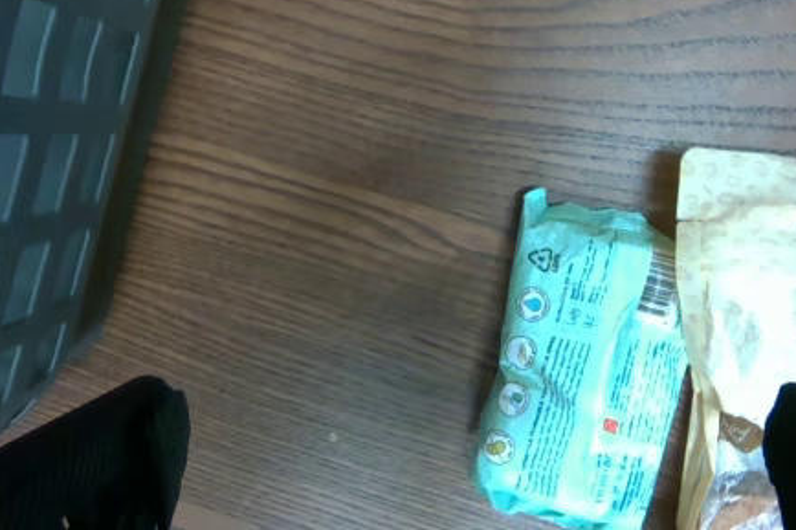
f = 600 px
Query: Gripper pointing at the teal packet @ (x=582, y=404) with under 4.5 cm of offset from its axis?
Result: no
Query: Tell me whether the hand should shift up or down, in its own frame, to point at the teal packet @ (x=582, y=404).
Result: down
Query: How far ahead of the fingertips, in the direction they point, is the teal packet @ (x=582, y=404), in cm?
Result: 9.8
